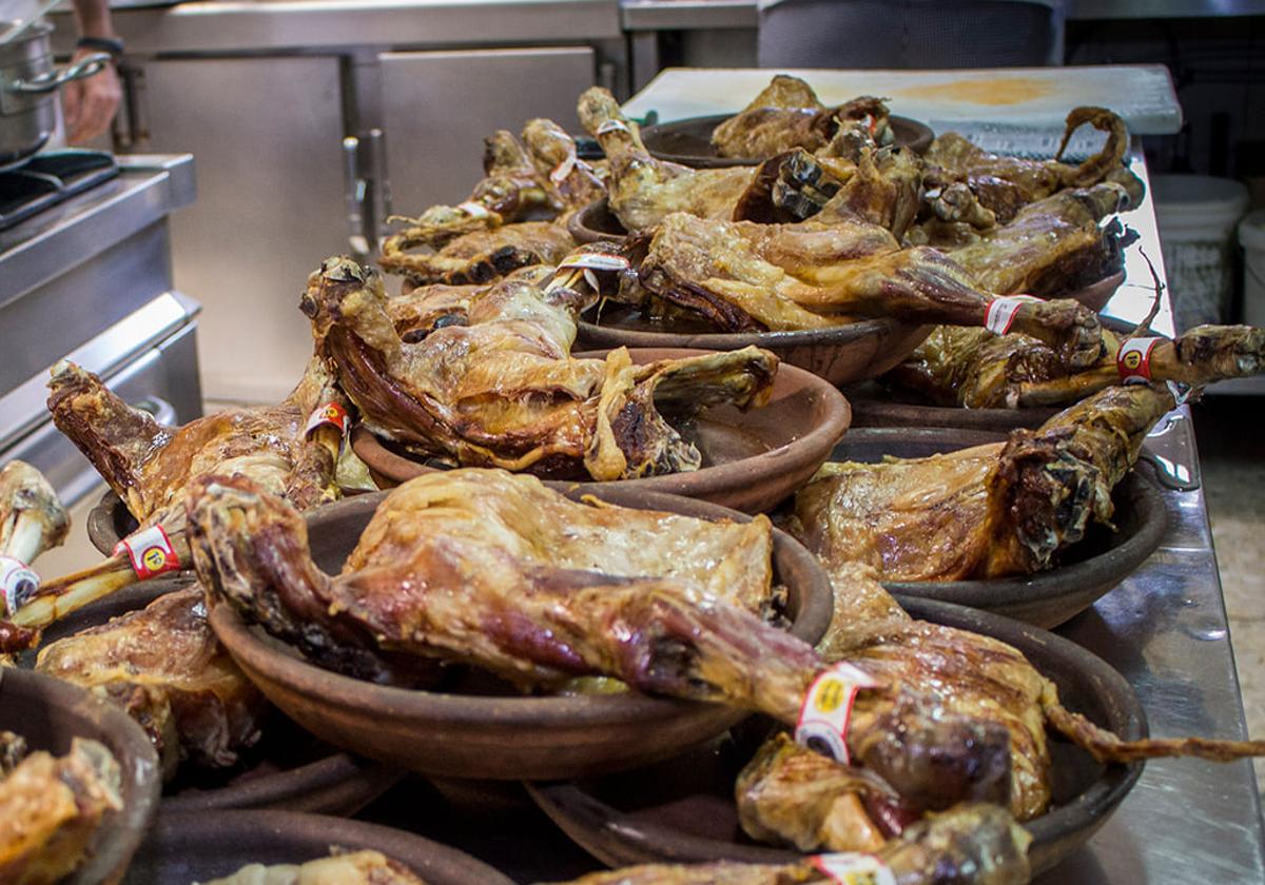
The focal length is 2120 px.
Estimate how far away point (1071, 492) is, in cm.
120.5
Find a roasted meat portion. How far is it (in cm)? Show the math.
Position in the image: (563, 609)
Edges: (190, 514), (999, 729)
Apparent size = √((999 − 190)² + (729 − 514)²) = 837 px
True size ≈ 41.7 cm
Depth = focal length × true size / apparent size = 2120 × 41.7 / 837 = 105.6 cm
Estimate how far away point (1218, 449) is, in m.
3.167
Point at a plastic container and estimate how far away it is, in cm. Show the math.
Position in the image: (1198, 242)
Edges: (1195, 176), (1201, 322)
Apparent size = √((1201 − 1195)² + (322 − 176)²) = 146 px
True size ≈ 21.4 cm
Depth = focal length × true size / apparent size = 2120 × 21.4 / 146 = 310.7 cm
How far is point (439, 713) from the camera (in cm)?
100.2
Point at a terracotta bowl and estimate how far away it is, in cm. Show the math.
Position in the image: (500, 710)
Edges: (267, 695), (823, 630)
Apparent size = √((823 − 267)² + (695 − 630)²) = 560 px
True size ≈ 27.0 cm
Depth = focal length × true size / apparent size = 2120 × 27.0 / 560 = 102.2 cm
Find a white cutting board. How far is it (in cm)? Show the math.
Position in the image: (938, 95)
Edges: (635, 95), (1174, 95)
Apparent size = 1174 − 635 = 539 px
True size ≈ 60.6 cm
Depth = focal length × true size / apparent size = 2120 × 60.6 / 539 = 238.4 cm
